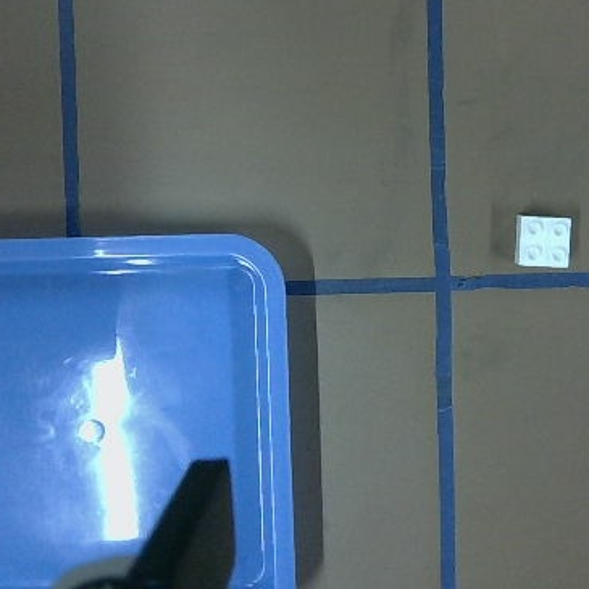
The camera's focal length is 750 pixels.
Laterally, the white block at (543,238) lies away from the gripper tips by 7.8 cm to the right.
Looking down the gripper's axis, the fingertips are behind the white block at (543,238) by 31.9 cm.
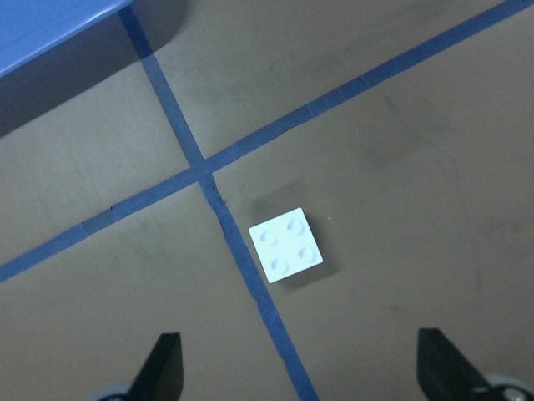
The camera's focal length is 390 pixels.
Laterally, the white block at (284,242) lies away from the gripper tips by 0.3 cm to the left.
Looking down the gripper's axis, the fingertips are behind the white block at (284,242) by 5.5 cm.
